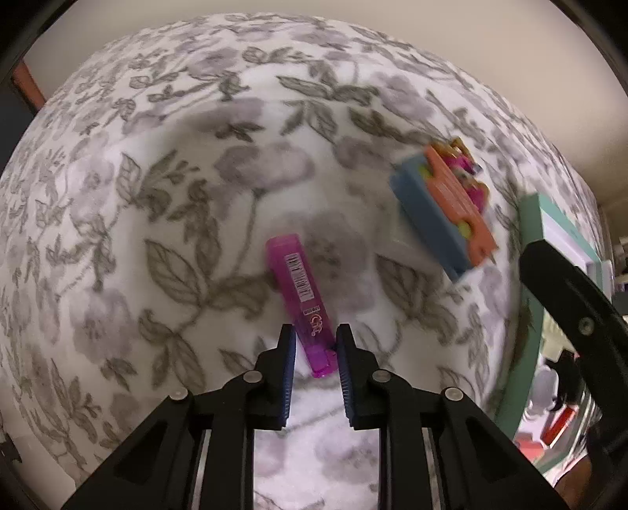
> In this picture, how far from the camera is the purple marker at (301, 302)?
11.4 cm
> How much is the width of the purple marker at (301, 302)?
1.7 cm
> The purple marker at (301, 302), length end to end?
7.4 cm
